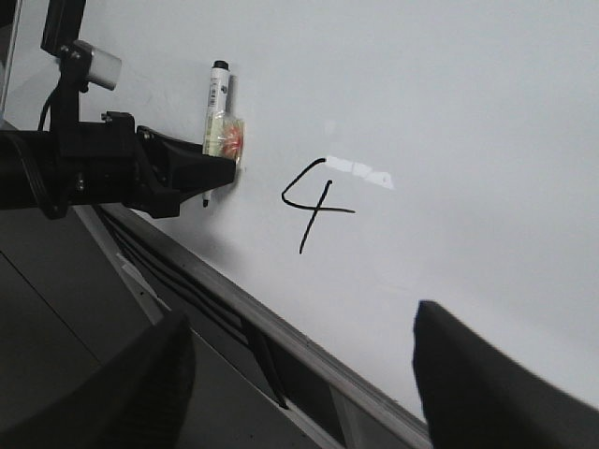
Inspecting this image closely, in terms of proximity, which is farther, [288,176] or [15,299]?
[15,299]

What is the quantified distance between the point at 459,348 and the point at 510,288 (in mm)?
200

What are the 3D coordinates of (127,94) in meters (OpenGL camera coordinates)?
(-0.208, 0.142, -0.547)

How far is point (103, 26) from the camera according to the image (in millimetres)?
586

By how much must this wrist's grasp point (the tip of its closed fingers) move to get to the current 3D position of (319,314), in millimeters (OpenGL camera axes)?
(12, -46, -240)

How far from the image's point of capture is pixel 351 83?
342 mm

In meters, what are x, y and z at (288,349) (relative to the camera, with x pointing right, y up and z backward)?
(-0.012, -0.109, -0.370)

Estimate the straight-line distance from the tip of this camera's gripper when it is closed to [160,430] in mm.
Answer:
41

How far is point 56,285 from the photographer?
109.0cm

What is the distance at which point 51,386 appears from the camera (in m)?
1.212

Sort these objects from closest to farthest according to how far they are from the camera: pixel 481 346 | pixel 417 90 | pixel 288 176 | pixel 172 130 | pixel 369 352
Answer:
pixel 481 346 < pixel 417 90 < pixel 369 352 < pixel 288 176 < pixel 172 130

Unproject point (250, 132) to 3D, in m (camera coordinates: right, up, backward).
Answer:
(-0.048, 0.074, -0.412)

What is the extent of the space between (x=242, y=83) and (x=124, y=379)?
0.371 m

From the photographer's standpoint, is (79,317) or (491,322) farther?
(79,317)

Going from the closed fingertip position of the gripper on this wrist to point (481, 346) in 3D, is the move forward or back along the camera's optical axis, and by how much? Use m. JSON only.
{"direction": "back", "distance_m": 0.028}

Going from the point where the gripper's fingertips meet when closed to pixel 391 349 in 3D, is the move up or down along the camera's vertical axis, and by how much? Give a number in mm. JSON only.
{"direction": "down", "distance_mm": 61}

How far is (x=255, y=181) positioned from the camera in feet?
1.336

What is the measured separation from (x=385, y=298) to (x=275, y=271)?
0.349 ft

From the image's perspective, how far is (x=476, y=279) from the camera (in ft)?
0.916

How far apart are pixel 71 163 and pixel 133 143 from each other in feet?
0.151

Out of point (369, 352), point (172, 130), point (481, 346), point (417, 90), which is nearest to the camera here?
point (481, 346)

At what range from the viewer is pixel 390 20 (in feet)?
1.054

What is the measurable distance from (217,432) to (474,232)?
3.820 feet

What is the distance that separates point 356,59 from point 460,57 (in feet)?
0.264

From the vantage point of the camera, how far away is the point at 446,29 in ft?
0.966

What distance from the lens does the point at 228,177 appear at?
1.331ft

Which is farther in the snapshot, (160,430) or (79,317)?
(79,317)
